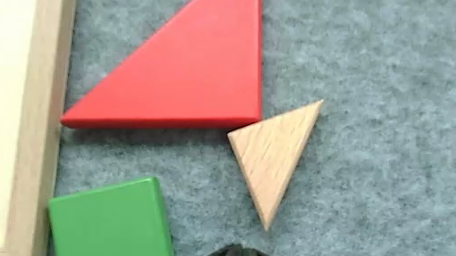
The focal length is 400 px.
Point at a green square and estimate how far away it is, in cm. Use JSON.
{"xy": [111, 236], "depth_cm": 12.8}
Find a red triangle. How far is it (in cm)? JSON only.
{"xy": [194, 68], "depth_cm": 13.7}
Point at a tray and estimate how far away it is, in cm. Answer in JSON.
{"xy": [42, 125], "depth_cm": 13.4}
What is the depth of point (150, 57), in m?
0.138
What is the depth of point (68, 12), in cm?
14.1
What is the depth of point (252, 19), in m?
0.140
